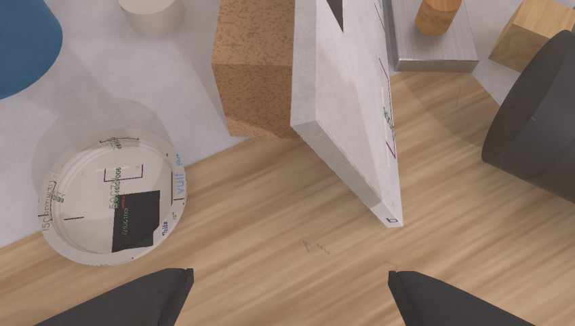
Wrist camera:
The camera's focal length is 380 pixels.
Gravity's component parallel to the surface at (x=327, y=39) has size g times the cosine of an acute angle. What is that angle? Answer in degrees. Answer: Around 27 degrees
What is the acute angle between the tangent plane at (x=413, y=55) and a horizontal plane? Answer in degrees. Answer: Around 1 degree
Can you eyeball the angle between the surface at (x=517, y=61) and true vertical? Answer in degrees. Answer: Around 0 degrees
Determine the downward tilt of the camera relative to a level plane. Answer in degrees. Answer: Around 65 degrees
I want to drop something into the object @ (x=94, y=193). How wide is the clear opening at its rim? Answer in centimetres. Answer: Around 5.2 cm
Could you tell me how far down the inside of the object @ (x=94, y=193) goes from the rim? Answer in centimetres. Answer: Around 0.8 cm
